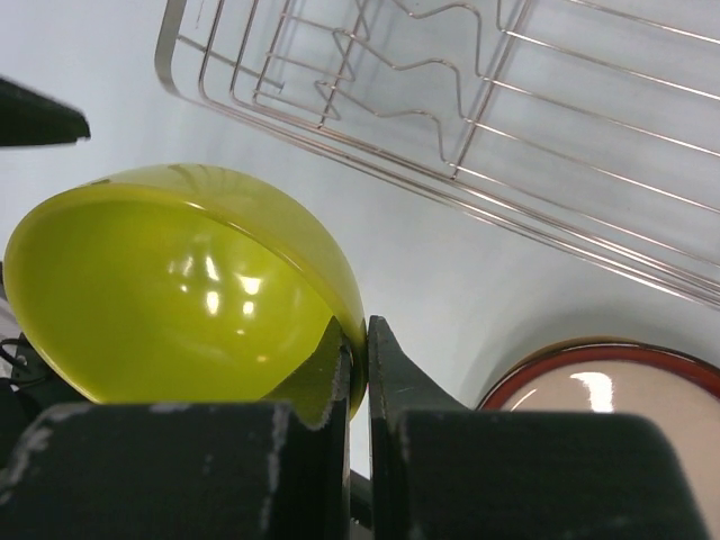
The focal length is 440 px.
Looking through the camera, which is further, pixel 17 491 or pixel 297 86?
pixel 297 86

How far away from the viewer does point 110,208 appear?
0.141 meters

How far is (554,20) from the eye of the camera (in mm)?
299

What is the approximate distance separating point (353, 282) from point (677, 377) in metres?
0.260

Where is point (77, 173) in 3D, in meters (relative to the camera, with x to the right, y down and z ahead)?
(-0.289, -0.093, 0.444)

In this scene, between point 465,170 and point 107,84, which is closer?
point 465,170

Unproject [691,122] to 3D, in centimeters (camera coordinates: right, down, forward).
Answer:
(21.4, -9.3, 28.0)

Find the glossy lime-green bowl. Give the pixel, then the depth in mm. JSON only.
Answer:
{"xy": [169, 294], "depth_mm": 173}

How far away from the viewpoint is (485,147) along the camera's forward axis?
321 mm

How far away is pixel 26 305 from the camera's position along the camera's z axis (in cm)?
13.3

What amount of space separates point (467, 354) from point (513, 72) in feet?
0.690

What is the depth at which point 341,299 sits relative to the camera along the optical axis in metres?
0.113

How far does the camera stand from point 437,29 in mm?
323

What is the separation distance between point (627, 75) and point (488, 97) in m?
0.090

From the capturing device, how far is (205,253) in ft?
0.570

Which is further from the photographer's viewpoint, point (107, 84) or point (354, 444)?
point (107, 84)

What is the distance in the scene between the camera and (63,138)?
135 mm

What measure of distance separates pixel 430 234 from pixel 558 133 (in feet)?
0.375
